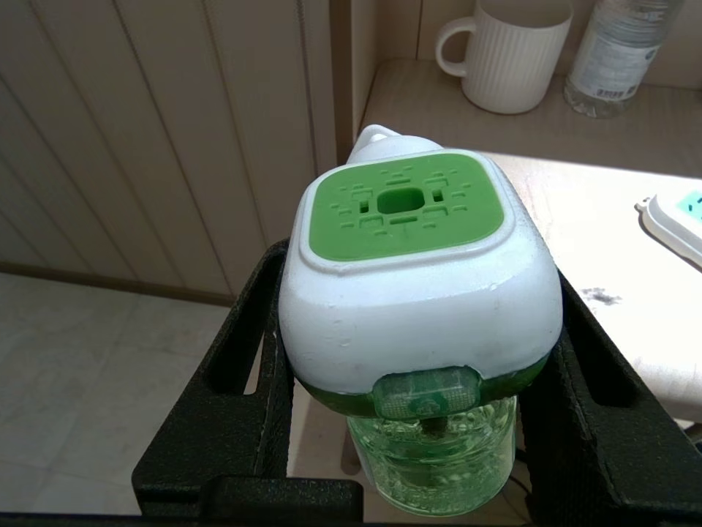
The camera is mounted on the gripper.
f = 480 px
**Please report the distance between the lens and point <676, 496>.**
2.6 inches

**depth from camera for point <47, 397>**
44.8 inches

**Guess how far point <115, 356> is from the lens.**
46.6 inches

**Estimate depth: point <450, 324>.**
3.1 inches

**Tell me how much more distant point <63, 481> is than the white table seen at <663, 344>.**
26.9 inches

